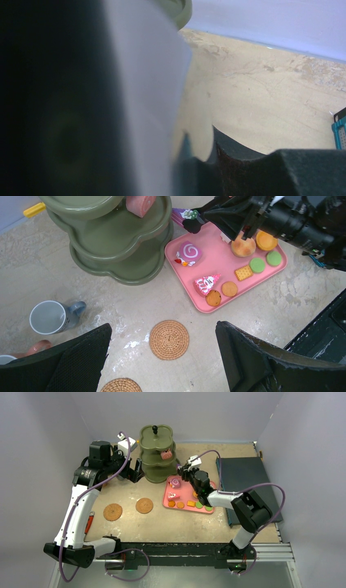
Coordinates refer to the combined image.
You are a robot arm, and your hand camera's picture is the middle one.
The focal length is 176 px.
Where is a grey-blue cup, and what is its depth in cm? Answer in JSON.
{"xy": [51, 317], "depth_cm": 39.4}
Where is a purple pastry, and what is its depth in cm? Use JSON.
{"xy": [179, 215], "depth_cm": 40.3}
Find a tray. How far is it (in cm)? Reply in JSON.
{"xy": [216, 261], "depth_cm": 49.1}
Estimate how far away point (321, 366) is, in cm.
4.9
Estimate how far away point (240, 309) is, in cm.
47.4
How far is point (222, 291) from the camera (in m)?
0.470
